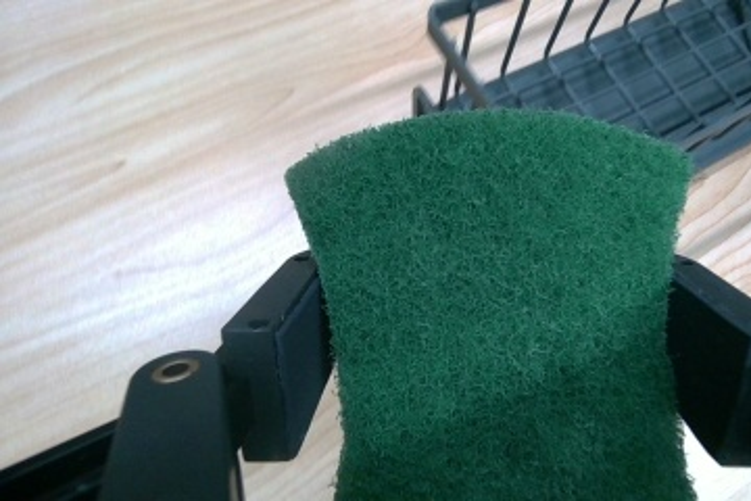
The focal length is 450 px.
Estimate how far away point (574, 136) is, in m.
0.07
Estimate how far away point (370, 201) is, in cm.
7.3
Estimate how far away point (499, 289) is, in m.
0.07
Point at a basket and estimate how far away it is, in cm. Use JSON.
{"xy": [697, 72], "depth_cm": 27.9}
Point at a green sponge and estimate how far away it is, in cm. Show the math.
Location: (489, 218)
Edge pixels: (328, 308), (666, 303)
Apparent span = √((666 - 328)² + (308 - 303)²) = 338 px
Physical span ≈ 5.8 cm
Distance = focal length × physical span / apparent span = 450 × 5.8 / 338 = 7.7 cm
